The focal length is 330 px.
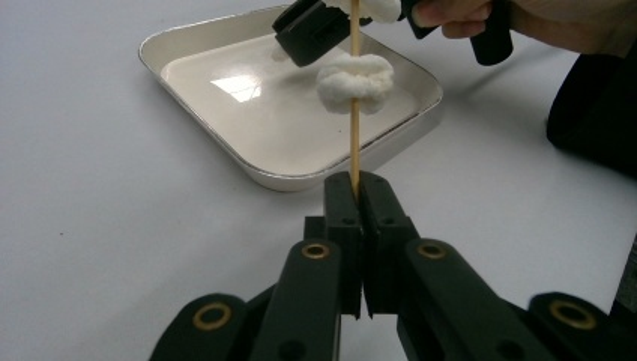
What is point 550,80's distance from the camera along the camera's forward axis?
0.285 meters

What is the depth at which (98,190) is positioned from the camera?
0.146 m

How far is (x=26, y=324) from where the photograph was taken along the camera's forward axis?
0.108m

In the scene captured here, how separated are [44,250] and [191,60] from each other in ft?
0.475

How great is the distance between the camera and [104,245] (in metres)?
0.130

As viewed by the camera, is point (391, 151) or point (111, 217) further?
point (391, 151)

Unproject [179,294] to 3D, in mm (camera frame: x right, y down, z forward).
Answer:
(-52, 43, 122)

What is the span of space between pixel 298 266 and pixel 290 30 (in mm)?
152

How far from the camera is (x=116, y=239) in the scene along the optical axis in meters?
0.132

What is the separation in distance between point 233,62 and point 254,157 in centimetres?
9.2

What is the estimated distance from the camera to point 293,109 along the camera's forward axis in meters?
0.202

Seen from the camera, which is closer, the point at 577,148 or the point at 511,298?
the point at 511,298

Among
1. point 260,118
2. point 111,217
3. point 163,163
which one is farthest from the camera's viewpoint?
point 260,118

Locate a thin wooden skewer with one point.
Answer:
(355, 142)

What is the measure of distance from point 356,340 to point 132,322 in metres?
0.080

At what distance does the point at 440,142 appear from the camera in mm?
205

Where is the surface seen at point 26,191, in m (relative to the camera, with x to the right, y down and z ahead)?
(-0.127, 0.005, 0.140)

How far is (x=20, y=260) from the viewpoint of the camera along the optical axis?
121 millimetres
